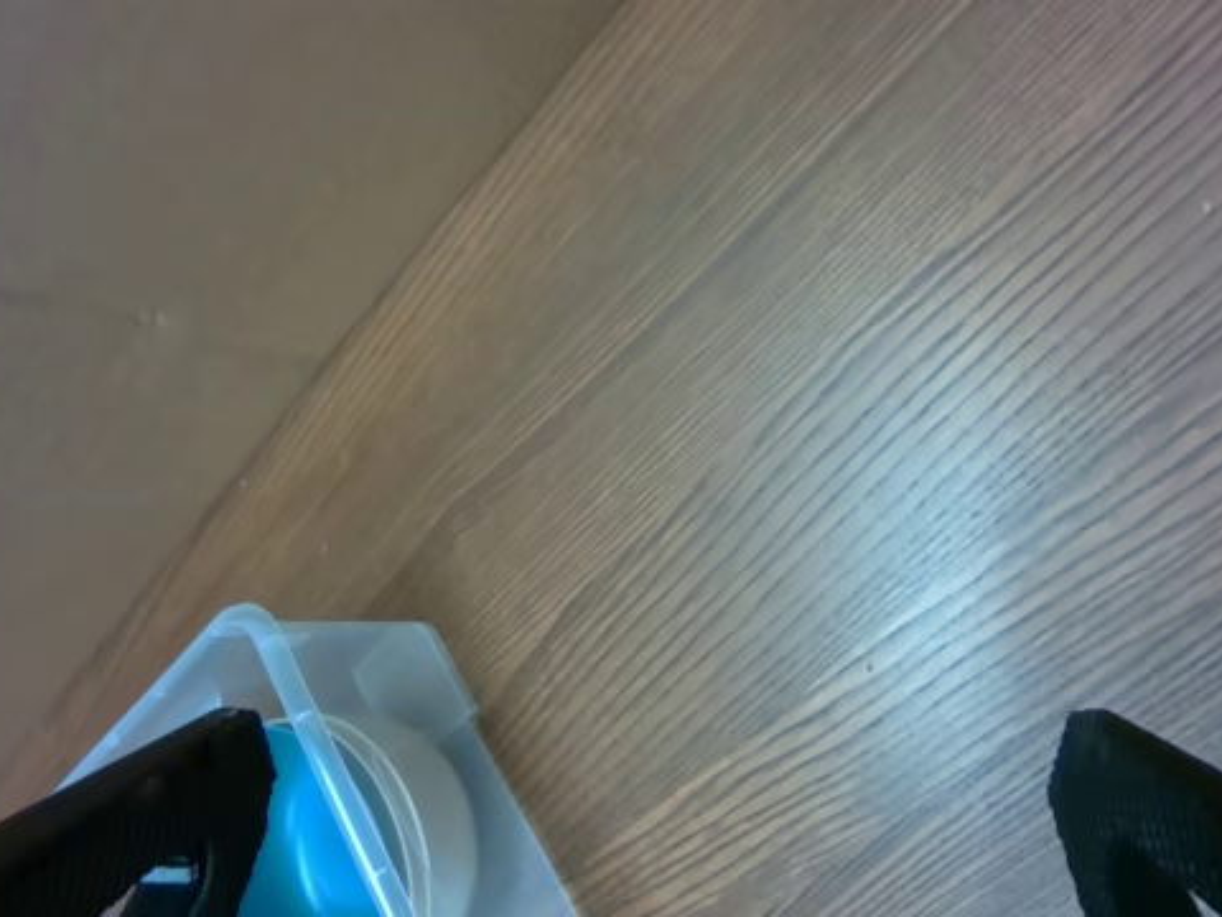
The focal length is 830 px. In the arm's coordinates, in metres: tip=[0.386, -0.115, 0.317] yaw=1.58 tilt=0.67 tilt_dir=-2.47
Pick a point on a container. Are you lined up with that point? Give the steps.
Container: at (347, 683)
Spot straight below the gripper: (955, 581)
Gap right in the picture ≈ -0.329 m
Gap up in the picture ≈ -0.068 m
Picture right, in the arm's axes = (cos(yaw), sin(yaw)) = (cos(1.58), sin(1.58)) = (-0.009, 1.000)
Picture up, in the arm's axes = (-sin(yaw), cos(yaw)) = (-1.000, -0.009)
Move = gap right * picture right + gap up * picture up = -0.329 * (-0.009, 1.000) + (-0.068) * (-1.000, -0.009) = (0.071, -0.328) m
New position = tip + move = (0.386, -0.115) + (0.071, -0.328) = (0.457, -0.443) m
Distance to move = sqrt(0.071^2 + (-0.328)^2) = 0.336 m
Lined up (within 0.02 m)? 0.336 >= 0.02, so no
